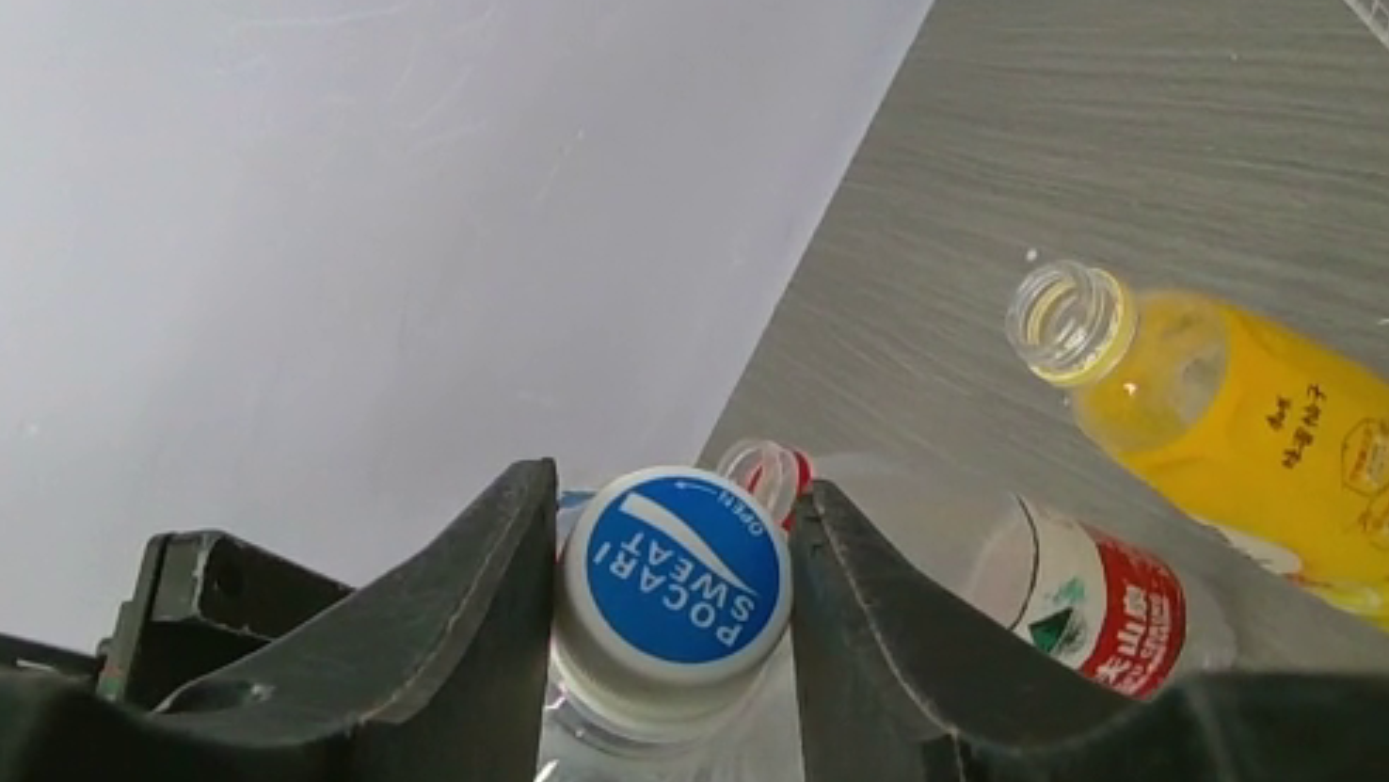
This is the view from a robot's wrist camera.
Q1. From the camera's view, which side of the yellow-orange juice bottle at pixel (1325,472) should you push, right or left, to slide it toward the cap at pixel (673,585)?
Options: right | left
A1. right

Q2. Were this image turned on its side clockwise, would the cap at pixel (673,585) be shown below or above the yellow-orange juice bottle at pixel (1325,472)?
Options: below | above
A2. above

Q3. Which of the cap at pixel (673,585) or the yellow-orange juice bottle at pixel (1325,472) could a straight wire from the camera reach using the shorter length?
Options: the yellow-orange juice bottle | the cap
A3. the cap

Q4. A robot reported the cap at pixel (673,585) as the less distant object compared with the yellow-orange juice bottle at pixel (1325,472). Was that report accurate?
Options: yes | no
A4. yes

